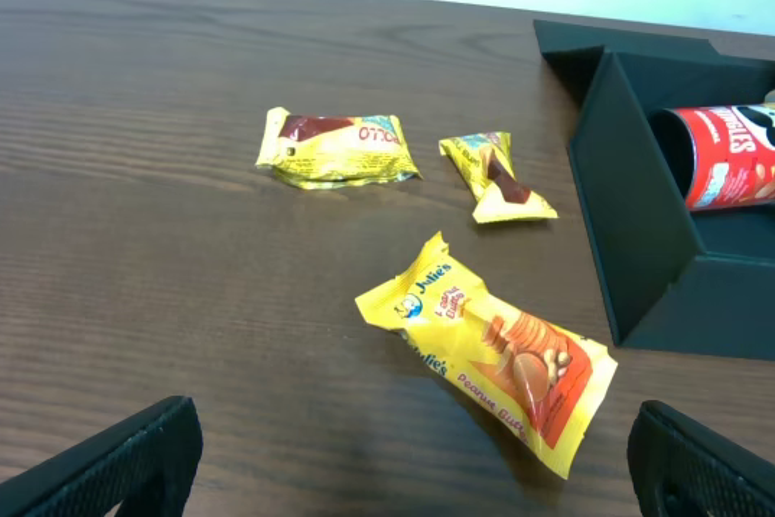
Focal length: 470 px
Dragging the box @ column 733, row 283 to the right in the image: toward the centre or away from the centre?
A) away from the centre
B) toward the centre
A
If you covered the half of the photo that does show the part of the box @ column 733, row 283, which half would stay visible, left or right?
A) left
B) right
A
